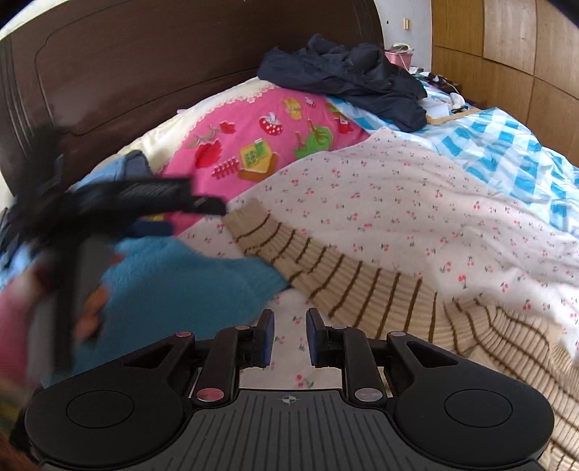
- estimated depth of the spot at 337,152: 0.512 meters.
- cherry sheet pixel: 380,203
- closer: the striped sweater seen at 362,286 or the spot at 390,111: The striped sweater seen at 362,286.
